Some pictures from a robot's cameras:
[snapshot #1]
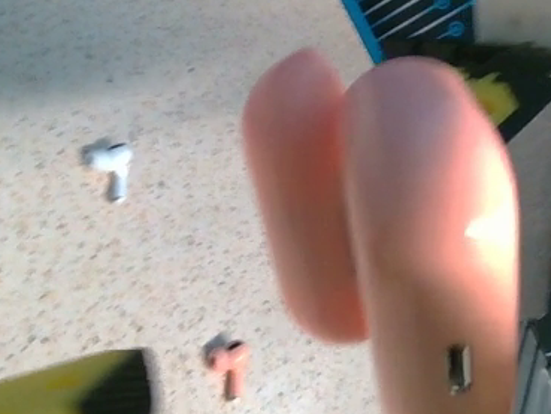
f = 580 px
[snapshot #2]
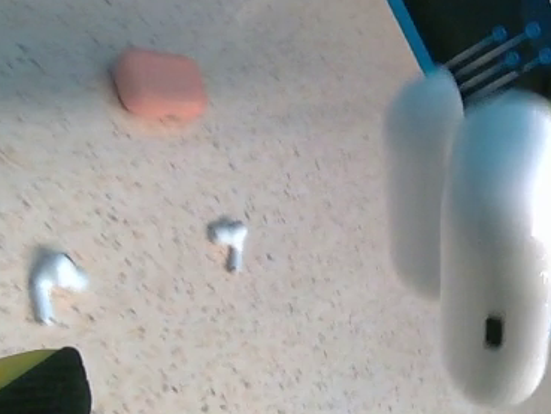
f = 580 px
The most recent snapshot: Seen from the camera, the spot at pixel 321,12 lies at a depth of 58.3 centimeters.
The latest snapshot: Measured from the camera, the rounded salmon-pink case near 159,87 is 36.2 centimeters away.
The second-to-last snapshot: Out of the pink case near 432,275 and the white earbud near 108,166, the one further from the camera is the white earbud.
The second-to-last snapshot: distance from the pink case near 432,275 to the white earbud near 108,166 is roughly 26.7 centimeters
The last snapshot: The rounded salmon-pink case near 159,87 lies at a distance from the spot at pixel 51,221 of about 10.5 centimeters.
